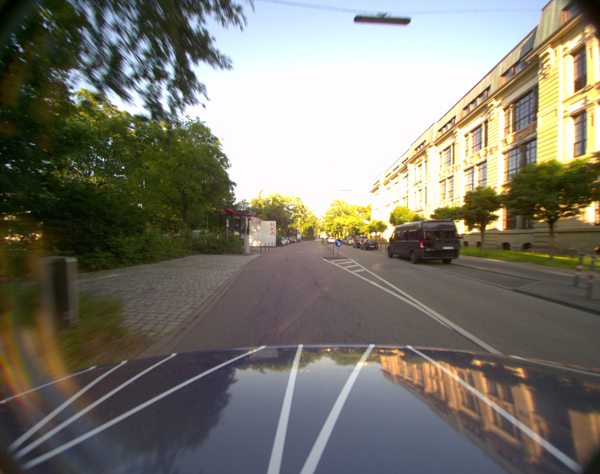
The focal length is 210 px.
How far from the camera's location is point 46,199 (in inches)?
328

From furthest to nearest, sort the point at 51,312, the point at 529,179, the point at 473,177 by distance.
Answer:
the point at 473,177, the point at 529,179, the point at 51,312

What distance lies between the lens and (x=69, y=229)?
358 inches

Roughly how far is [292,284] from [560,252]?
2093cm

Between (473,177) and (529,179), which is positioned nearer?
(529,179)

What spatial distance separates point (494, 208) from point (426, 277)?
485 inches

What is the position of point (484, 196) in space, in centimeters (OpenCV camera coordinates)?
(1401, -323, 1607)

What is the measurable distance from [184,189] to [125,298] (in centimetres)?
1237

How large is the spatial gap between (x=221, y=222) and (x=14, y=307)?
143 feet

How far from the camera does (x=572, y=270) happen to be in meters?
10.5

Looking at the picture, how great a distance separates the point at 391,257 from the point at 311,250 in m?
11.6

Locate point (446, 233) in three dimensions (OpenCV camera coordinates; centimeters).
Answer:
(778, -33, 1129)

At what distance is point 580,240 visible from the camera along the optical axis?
1436 centimetres

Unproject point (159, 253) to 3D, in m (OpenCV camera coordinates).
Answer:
(-8.41, 0.85, 12.48)

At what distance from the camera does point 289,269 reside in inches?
438

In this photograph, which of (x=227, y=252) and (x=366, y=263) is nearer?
(x=366, y=263)

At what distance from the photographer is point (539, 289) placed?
7.08 metres

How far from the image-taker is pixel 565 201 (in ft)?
35.7

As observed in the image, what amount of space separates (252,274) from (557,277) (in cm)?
1359

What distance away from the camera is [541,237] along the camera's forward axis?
54.9ft

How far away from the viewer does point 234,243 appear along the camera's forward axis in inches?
719

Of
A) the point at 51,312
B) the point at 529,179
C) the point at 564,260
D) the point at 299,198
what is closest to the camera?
the point at 51,312

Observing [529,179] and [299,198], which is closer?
[529,179]
